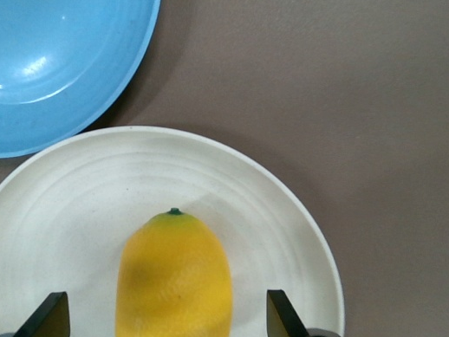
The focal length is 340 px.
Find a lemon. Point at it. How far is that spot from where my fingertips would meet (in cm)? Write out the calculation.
Where the fingertips would meet: at (168, 296), depth ~ 16.4 cm
Lemon: at (173, 315), depth ~ 15.4 cm
Ahead = object depth - fingertip depth = 15.4 - 16.4 = -1.0 cm
Right of the fingertips ~ 0.3 cm
Down from the fingertips ~ 0.5 cm
Distance = sqrt(ahead**2 + right**2 + down**2) = sqrt((-1.0)**2 + 0.3**2 + 0.5**2) = 1.2 cm
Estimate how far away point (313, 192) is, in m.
0.202
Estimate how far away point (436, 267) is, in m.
0.202
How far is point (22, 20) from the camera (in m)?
0.192
